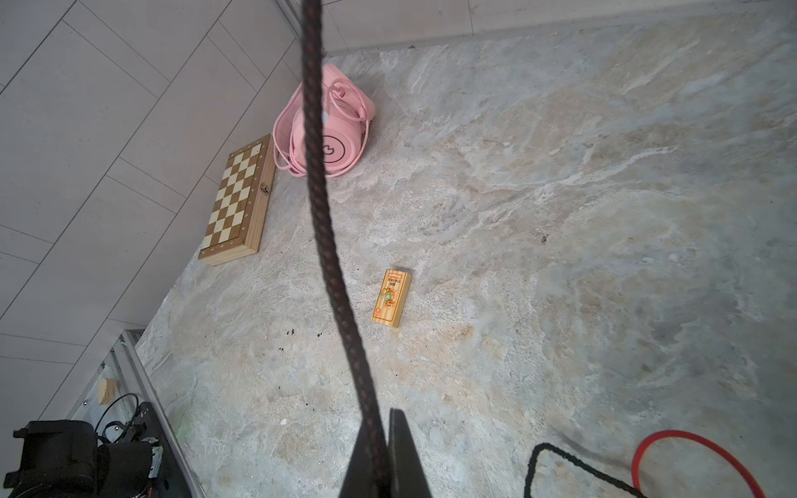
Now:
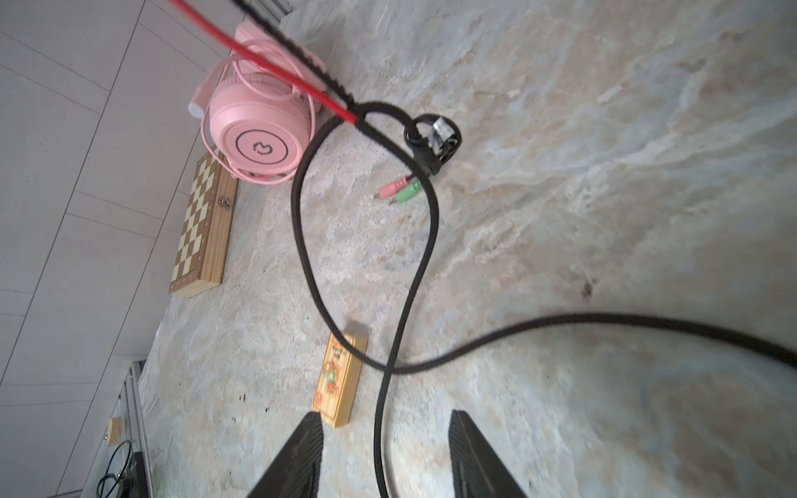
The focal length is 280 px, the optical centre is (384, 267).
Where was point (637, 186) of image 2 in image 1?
[566, 193]
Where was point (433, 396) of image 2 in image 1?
[460, 300]
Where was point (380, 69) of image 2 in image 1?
[416, 115]
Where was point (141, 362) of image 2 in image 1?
[135, 330]
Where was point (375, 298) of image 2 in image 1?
[416, 252]
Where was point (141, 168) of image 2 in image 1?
[179, 150]
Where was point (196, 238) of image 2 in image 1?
[236, 213]
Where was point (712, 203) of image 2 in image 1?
[594, 202]
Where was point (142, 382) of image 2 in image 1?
[142, 345]
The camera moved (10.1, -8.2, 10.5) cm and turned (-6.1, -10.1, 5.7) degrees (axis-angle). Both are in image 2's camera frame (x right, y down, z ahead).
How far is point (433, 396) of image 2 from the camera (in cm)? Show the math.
Same point in image 1: (460, 300)
Lens distortion: small, but non-square pixels can throw off triangulation
Depth by eye: about 17.2 cm
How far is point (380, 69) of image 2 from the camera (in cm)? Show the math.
Same point in image 1: (416, 115)
Lens distortion: small, but non-square pixels can throw off triangulation
Depth by eye: about 28.5 cm
